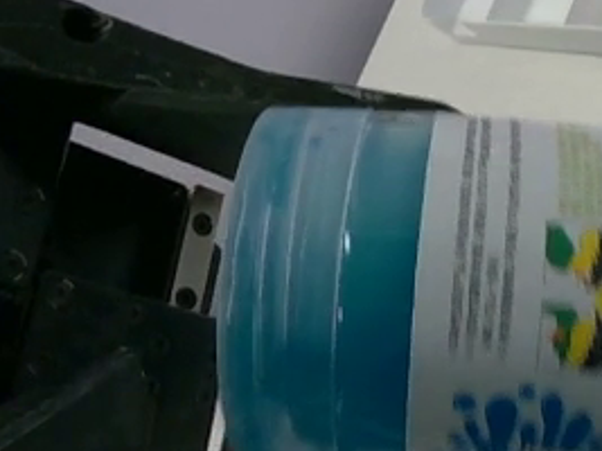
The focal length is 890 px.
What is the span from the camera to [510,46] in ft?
2.11

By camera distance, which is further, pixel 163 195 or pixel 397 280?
pixel 163 195

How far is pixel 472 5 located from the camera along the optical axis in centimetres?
69.4

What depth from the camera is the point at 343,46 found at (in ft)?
2.74

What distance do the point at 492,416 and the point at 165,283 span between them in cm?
8.5

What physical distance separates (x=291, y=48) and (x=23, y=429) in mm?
726

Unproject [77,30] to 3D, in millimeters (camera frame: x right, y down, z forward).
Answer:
(-44, -39, 186)

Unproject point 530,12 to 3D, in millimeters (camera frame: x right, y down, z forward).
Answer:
(168, -156, 636)

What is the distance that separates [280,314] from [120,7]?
65.9 cm

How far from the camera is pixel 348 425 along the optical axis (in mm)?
128

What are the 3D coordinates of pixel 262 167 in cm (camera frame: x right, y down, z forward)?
(-0.5, -0.8, 13.5)

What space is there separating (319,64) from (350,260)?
2.365 feet

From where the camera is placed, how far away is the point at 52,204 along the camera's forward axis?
18.1 centimetres

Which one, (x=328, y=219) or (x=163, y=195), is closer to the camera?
(x=328, y=219)

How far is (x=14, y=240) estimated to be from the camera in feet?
0.58

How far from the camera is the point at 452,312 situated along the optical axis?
120 mm

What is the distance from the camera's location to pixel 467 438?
125mm

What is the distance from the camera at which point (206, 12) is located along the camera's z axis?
0.77m

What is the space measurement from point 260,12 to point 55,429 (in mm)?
707
